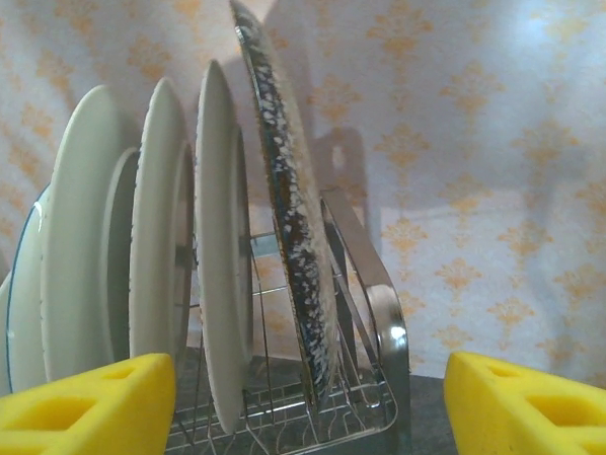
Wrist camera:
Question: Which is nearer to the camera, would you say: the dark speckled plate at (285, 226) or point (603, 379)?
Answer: The dark speckled plate at (285, 226).

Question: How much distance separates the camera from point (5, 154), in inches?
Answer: 24.1 in.

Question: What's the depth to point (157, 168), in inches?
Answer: 7.5 in.

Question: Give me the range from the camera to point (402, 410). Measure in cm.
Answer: 23.9 cm.

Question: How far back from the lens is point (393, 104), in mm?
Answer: 415 mm.

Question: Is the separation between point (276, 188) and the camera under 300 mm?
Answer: Yes.

